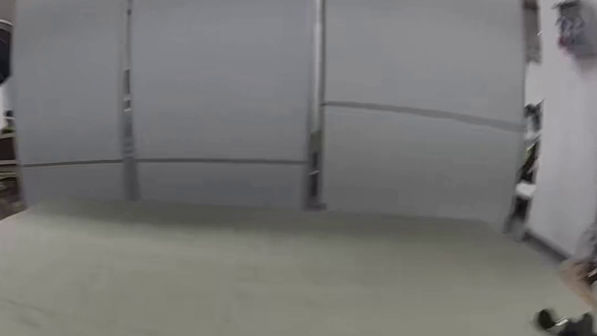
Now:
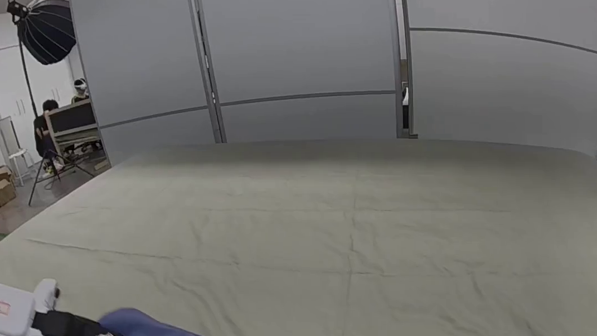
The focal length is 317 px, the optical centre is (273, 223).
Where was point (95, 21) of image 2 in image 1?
[32, 56]
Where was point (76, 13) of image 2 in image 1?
[16, 43]
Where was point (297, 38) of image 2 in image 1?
[217, 103]
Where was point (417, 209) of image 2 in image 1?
[302, 281]
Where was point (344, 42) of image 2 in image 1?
[261, 111]
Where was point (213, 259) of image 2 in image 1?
[96, 319]
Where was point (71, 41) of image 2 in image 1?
[7, 71]
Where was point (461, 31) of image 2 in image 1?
[375, 107]
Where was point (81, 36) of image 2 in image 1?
[16, 68]
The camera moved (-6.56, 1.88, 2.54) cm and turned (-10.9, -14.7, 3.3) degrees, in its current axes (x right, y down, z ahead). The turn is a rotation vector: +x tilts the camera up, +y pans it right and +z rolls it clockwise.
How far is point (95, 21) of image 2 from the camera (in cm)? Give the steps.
Match in image 1: (32, 56)
Lens distortion: too large to triangulate
Estimated depth ≈ 156.5 cm
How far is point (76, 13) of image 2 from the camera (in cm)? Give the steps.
Match in image 1: (16, 43)
Lens distortion: too large to triangulate
Estimated depth ≈ 156.0 cm
